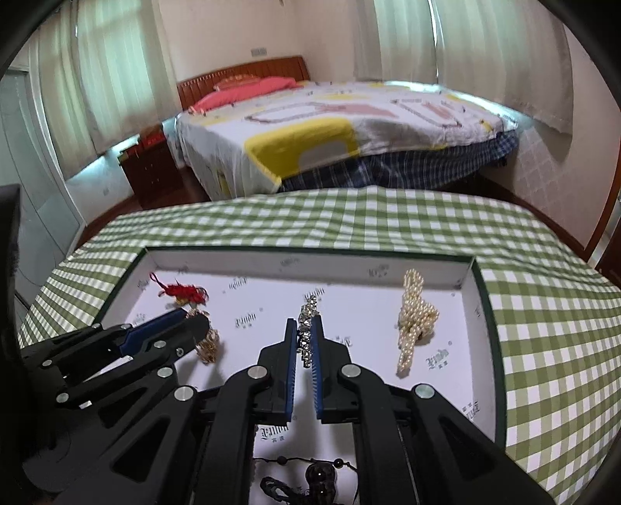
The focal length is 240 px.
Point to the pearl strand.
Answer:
(415, 323)

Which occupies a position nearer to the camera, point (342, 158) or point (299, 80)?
point (342, 158)

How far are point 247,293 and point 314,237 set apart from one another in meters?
0.090

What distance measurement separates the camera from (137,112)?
1.434 metres

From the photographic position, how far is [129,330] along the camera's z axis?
115 millimetres

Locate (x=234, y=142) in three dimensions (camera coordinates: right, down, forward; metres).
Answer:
(-0.125, -0.229, 0.381)

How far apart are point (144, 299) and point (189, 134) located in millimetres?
1104

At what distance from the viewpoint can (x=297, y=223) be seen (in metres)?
0.291

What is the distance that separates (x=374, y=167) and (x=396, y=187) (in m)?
0.105

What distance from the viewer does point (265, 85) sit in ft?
5.158

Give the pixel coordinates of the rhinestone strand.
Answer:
(307, 330)

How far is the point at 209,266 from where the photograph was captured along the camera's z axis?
0.744 ft

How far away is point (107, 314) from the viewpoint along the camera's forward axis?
0.183 metres

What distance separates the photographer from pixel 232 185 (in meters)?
0.487

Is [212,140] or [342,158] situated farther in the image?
[212,140]

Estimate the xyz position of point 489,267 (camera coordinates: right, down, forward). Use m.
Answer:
(0.184, 0.000, 0.180)

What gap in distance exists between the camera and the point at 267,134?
37.3 cm

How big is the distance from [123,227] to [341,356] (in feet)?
1.871

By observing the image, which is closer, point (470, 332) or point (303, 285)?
point (470, 332)
